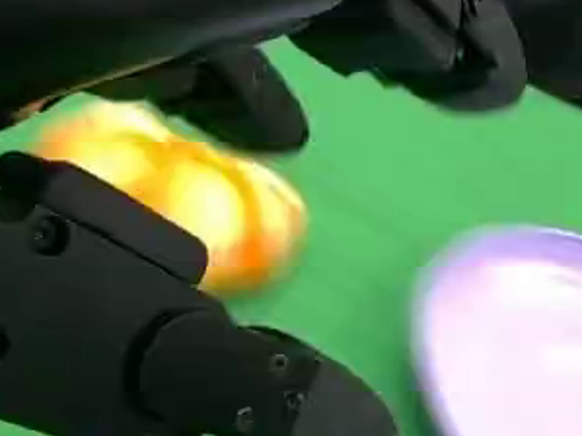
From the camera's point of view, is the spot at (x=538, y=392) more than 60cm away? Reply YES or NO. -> NO
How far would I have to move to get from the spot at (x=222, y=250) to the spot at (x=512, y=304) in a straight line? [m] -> roughly 0.144m
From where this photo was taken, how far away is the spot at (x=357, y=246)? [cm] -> I'd say 35.7cm.
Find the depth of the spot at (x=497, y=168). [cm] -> Roughly 44.3cm.
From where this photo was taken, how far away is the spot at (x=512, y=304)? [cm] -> The depth is 34.6cm.
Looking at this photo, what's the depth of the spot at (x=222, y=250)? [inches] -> Roughly 11.1in from the viewpoint.
